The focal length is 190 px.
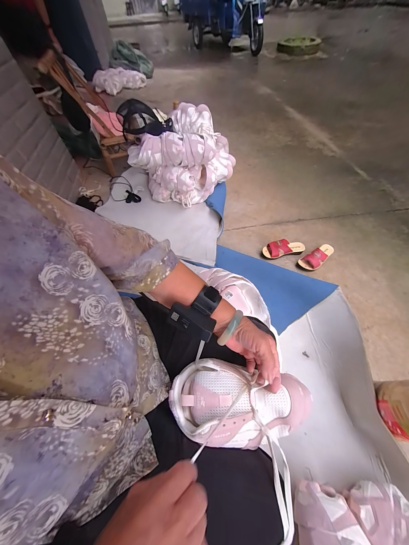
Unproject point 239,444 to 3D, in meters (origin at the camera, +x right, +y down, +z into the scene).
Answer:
(0.055, 0.273, 0.305)

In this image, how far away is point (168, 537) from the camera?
0.154 metres

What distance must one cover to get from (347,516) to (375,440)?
221 millimetres

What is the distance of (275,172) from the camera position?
4.773ft

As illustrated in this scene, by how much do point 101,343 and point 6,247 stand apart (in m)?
0.123

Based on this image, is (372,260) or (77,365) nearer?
(77,365)

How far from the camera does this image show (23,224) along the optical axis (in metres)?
0.156

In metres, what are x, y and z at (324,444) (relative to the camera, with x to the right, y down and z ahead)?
(0.379, 0.543, 0.604)

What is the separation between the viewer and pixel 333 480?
1.815 ft

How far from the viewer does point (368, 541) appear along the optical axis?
0.430 meters

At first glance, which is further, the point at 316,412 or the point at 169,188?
the point at 169,188

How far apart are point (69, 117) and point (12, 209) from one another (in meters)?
1.584

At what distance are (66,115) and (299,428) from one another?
202.6 cm

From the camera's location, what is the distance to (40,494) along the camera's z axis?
0.519ft

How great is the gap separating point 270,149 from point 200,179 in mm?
955

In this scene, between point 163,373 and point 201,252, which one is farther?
point 201,252

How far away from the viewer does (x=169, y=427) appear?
1.090 feet

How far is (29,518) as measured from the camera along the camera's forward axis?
15.2 centimetres

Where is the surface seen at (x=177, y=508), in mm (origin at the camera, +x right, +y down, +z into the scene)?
(-24, 210, 170)

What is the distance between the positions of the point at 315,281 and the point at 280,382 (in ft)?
2.095

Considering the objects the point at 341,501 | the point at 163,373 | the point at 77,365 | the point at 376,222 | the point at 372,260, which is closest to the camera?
the point at 77,365

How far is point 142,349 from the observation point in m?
0.320

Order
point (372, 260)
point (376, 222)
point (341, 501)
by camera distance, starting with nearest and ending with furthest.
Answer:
point (341, 501)
point (372, 260)
point (376, 222)
